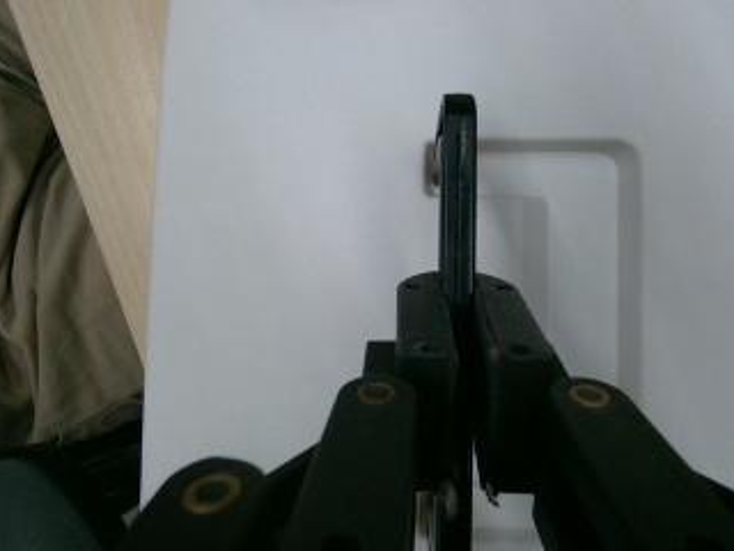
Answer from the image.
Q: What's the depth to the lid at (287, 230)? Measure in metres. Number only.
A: 0.144
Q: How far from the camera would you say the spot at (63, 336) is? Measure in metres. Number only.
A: 0.322
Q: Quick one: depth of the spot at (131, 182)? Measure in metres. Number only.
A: 0.228
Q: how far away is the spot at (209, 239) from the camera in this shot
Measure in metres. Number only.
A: 0.147
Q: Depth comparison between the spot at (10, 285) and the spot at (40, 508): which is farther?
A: spot at (10, 285)
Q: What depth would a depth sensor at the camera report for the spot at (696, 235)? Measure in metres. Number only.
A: 0.121
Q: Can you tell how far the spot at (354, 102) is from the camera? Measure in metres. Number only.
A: 0.141
